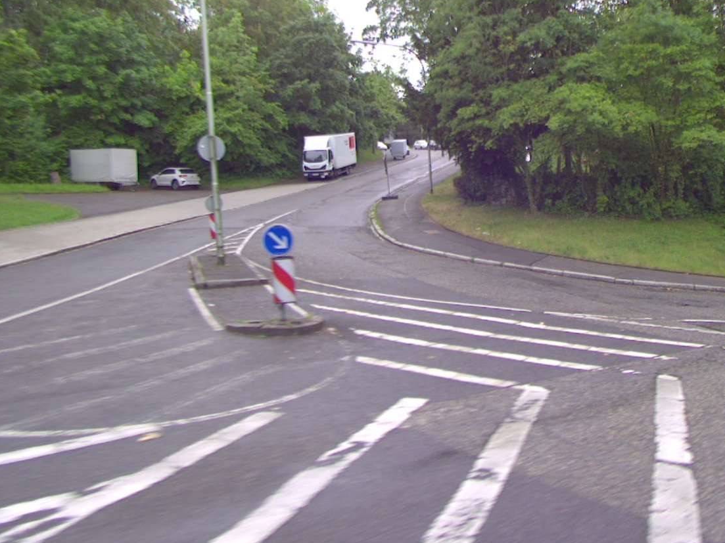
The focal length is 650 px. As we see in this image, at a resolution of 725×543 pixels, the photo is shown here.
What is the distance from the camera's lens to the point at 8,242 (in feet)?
69.0

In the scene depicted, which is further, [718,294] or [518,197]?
[518,197]

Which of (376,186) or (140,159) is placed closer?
(376,186)

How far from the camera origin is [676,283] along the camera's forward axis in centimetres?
1579

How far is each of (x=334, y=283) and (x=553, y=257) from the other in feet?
24.6

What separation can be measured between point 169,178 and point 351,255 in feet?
107

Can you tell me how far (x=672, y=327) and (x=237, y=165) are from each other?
43256 millimetres

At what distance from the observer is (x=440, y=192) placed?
108 ft

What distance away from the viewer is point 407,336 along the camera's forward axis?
8763 mm

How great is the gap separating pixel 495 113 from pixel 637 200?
23.6 feet

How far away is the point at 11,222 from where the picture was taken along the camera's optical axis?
87.2 ft

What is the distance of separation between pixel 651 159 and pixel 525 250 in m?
7.39

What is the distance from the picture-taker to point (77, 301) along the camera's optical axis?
11.6 meters

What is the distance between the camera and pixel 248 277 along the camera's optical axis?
1370 cm

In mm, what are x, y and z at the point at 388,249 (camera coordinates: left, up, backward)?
(-826, 666, -20157)

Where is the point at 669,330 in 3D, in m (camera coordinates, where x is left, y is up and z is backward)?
(-4.52, -0.86, -9.21)

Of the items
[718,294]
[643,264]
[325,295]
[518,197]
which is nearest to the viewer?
[325,295]

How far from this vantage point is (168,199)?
3909 centimetres

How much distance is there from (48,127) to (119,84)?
9140mm

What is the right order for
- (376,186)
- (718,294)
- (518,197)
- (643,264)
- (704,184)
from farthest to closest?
(376,186), (518,197), (704,184), (643,264), (718,294)

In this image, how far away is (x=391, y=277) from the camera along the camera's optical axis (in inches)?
581

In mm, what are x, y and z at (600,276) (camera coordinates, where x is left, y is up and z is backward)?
(-6186, -146, -16406)

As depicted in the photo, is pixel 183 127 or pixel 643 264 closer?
pixel 643 264
